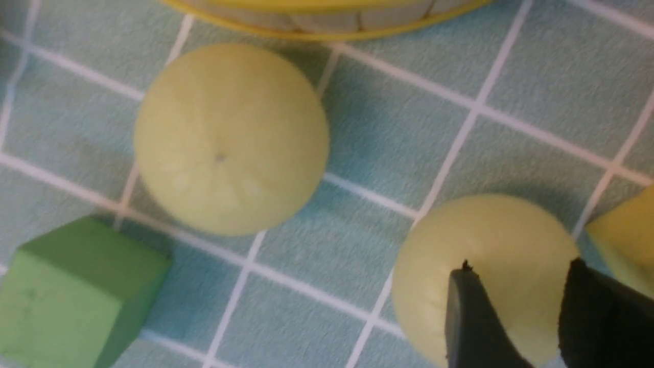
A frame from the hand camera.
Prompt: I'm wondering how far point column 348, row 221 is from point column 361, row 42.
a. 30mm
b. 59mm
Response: b

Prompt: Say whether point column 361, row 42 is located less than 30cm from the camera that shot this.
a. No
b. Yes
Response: b

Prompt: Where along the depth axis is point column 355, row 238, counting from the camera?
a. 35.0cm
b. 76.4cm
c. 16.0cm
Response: c

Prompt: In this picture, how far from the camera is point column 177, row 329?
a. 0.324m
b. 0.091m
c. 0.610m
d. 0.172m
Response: d

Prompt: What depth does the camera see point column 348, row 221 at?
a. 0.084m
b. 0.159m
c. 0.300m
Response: b

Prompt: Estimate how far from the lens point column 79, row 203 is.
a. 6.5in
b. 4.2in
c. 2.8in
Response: a

